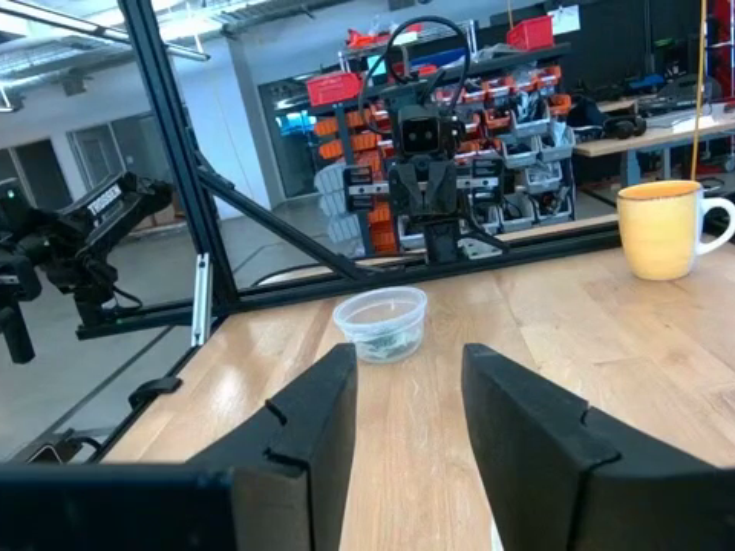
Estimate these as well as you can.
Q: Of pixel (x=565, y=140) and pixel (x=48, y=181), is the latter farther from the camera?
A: yes
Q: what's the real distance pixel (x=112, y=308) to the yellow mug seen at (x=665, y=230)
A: That's roughly 0.83 m.
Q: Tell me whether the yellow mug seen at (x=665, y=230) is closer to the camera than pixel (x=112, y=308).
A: yes
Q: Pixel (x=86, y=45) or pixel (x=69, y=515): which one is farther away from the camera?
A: It's pixel (x=86, y=45).
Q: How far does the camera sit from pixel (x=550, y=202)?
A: It's roughly 2.23 m from the lens.
